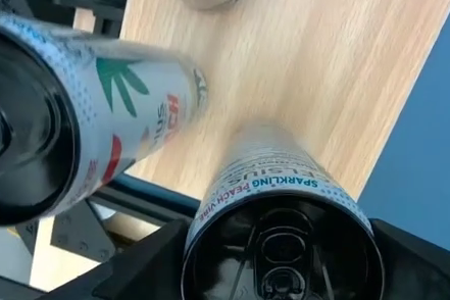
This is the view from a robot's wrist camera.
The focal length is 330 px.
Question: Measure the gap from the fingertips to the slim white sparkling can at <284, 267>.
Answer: about 23 mm

